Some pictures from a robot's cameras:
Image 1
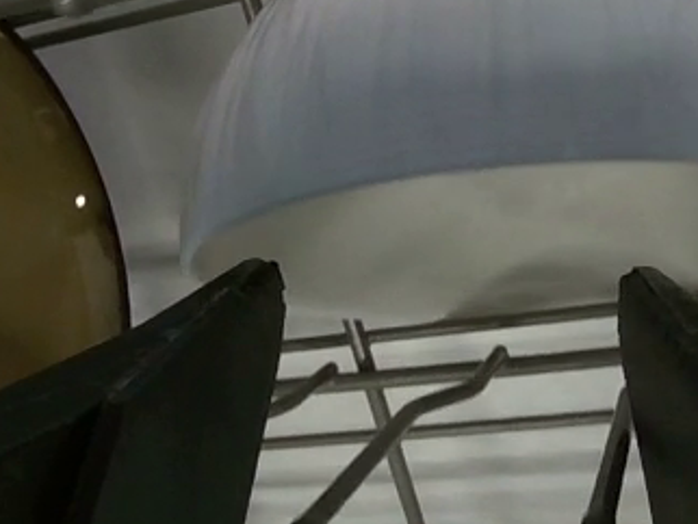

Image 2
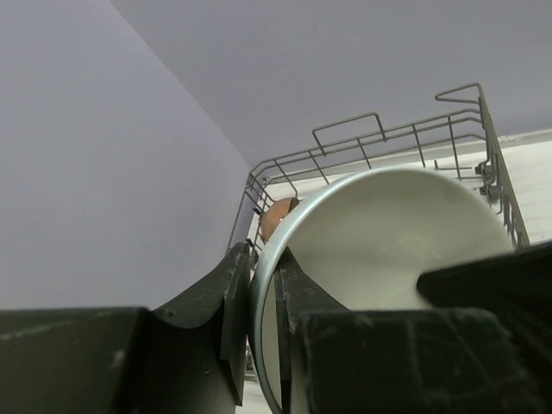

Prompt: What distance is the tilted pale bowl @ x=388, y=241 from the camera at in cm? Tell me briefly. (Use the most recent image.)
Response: Somewhere near 16.8cm.

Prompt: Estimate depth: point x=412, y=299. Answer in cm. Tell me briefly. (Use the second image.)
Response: 17.9cm or so.

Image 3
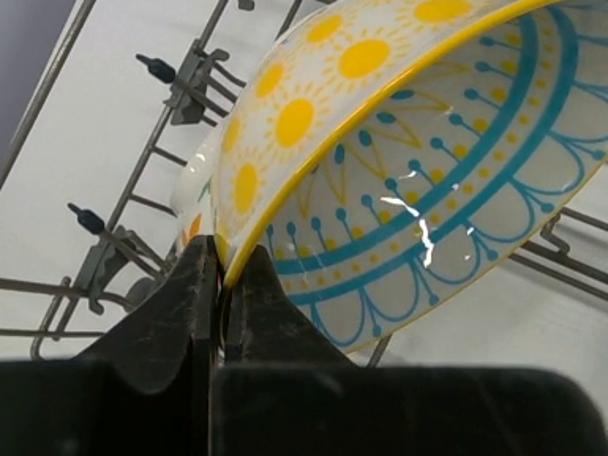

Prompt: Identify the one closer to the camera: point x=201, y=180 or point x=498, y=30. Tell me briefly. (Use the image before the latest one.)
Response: Point x=498, y=30 is nearer the lens.

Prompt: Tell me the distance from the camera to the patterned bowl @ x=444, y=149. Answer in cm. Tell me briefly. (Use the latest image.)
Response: Depth: 19.4cm.

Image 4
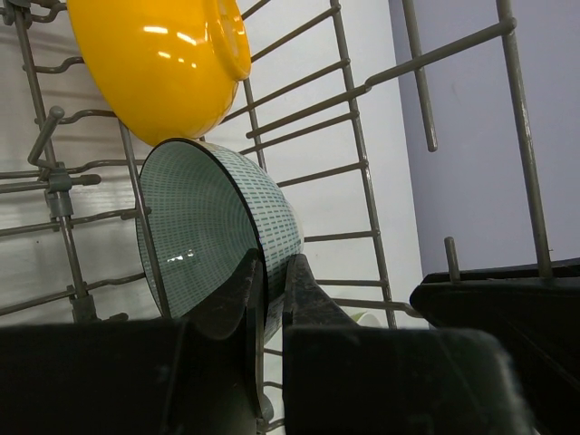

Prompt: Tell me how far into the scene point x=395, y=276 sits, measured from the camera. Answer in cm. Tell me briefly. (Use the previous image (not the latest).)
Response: 19.9cm.

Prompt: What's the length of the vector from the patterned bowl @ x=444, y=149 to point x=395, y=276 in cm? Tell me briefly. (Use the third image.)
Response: roughly 4.3cm

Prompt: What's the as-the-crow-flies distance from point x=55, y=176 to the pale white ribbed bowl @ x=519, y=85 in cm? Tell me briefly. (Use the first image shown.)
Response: 14.5cm

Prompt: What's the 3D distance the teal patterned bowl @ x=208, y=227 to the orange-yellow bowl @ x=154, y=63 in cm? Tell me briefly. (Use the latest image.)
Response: Around 8.8cm, point to point.

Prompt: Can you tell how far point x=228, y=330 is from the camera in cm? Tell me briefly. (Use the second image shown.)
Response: Its depth is about 7.8cm.

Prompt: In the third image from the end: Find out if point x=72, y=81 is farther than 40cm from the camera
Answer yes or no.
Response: yes

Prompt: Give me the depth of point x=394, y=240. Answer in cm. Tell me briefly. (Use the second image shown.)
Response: Depth: 16.7cm.

